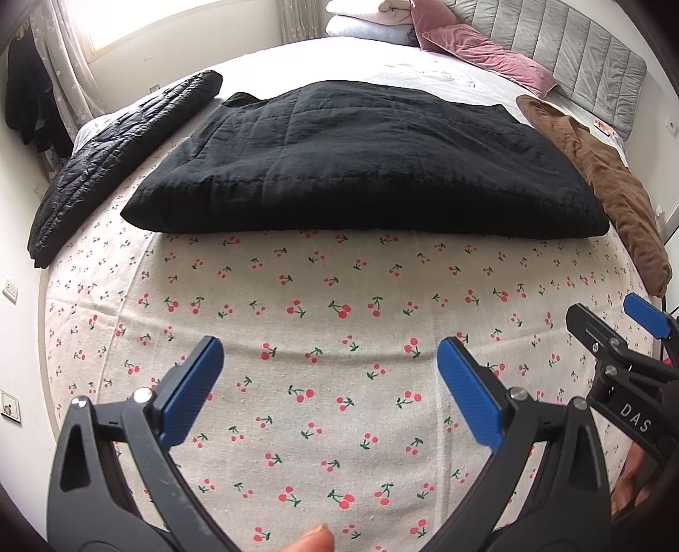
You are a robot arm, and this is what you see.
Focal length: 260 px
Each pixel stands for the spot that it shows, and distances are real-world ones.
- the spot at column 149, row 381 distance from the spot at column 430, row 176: 12.0 inches
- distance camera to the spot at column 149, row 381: 6.7 inches
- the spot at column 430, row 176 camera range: 8.3 inches
